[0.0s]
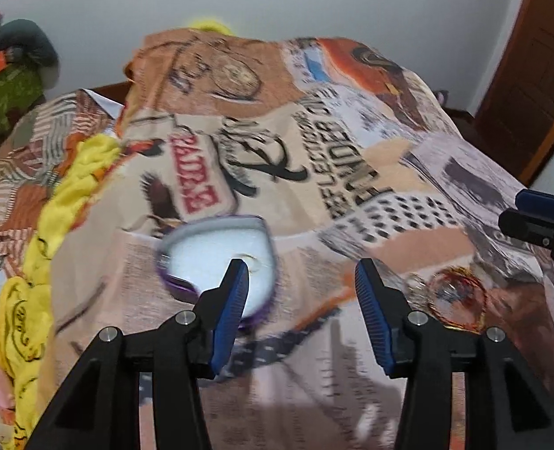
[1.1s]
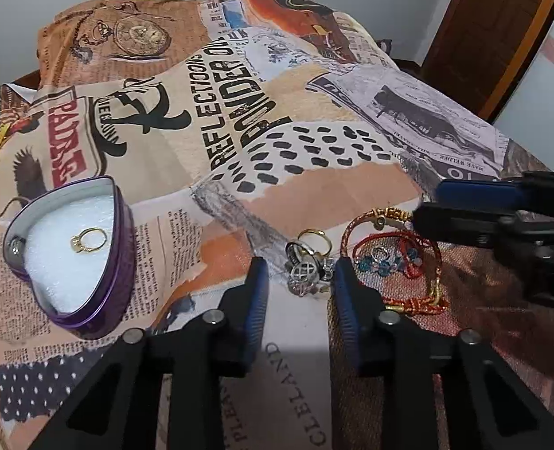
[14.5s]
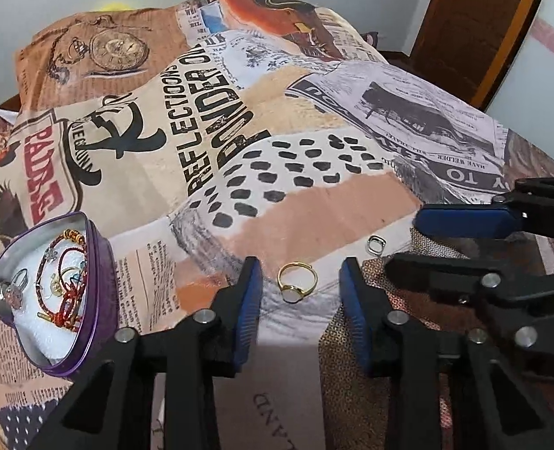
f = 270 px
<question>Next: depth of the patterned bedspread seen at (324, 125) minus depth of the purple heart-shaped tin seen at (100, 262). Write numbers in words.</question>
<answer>forty-nine millimetres</answer>
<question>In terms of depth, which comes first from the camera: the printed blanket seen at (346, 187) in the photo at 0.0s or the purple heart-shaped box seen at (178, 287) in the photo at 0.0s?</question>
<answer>the purple heart-shaped box</answer>
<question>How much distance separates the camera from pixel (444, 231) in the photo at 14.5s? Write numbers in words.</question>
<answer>one hundred twenty-seven millimetres</answer>
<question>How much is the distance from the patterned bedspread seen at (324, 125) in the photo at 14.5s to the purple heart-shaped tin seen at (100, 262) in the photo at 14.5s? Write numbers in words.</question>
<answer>one hundred seventy-nine millimetres</answer>
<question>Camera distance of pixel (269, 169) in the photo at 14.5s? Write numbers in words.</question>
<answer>one hundred fifty-five millimetres</answer>
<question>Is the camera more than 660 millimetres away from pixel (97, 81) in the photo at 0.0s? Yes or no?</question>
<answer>yes</answer>
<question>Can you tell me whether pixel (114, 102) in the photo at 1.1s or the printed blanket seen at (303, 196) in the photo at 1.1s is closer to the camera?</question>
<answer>the printed blanket seen at (303, 196) in the photo at 1.1s</answer>
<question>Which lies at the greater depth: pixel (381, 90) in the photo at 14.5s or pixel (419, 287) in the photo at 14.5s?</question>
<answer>pixel (381, 90) in the photo at 14.5s</answer>
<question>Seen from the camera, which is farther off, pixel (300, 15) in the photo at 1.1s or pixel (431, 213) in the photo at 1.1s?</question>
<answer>pixel (300, 15) in the photo at 1.1s</answer>
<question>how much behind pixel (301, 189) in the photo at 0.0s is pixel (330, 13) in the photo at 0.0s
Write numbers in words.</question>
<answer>eight hundred eleven millimetres</answer>
